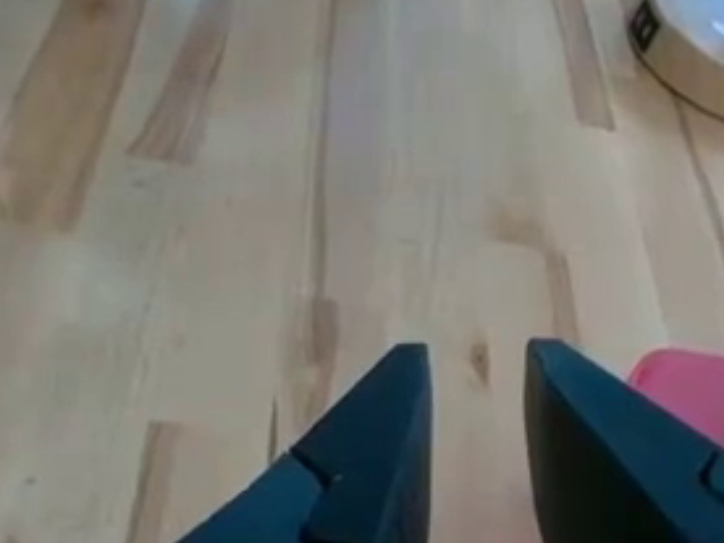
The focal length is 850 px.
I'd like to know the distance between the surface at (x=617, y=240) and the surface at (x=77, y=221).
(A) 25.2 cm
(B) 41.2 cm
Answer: (A) 25.2 cm
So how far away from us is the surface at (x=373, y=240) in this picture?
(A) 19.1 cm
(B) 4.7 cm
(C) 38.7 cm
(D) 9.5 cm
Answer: (C) 38.7 cm
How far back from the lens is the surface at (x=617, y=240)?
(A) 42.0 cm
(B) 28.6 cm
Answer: (A) 42.0 cm
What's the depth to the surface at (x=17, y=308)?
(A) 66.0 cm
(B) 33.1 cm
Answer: (B) 33.1 cm
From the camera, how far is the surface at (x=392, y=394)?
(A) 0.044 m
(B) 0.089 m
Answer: (B) 0.089 m
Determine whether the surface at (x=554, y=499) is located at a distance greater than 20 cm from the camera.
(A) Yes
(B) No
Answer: (B) No
